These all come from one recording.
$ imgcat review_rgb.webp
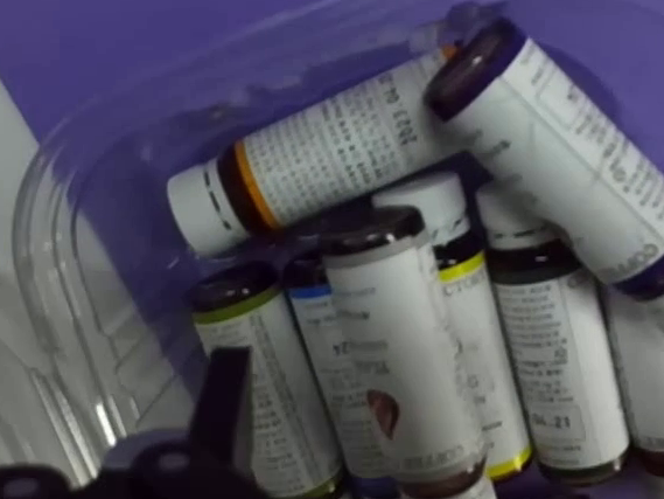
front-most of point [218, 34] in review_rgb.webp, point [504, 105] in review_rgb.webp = Point [504, 105] in review_rgb.webp.
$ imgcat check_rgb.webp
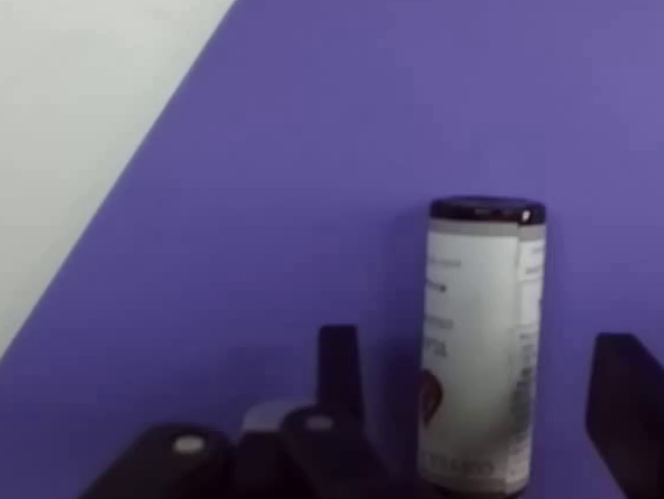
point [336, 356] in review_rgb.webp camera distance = 0.205 metres.
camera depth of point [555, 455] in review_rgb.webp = 0.213 metres.
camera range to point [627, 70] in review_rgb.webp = 0.199 metres.
